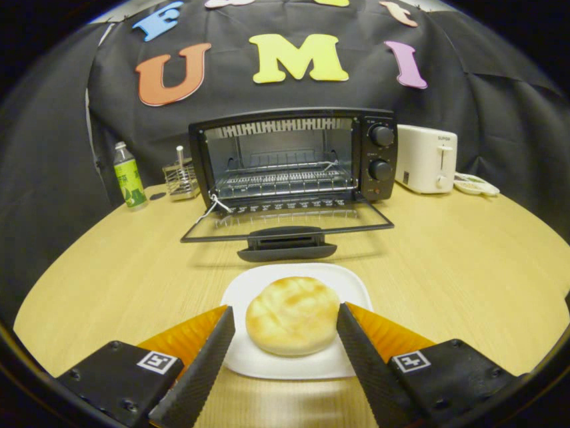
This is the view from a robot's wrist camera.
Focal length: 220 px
Of the point at x=299, y=240 and the point at x=203, y=245, which has the smaller depth?
The point at x=299, y=240
What's the z-distance of the point at x=153, y=322 from the camera?
16.3 centimetres
How far is the point at x=247, y=276 from where the picture was taken?
22.8 centimetres
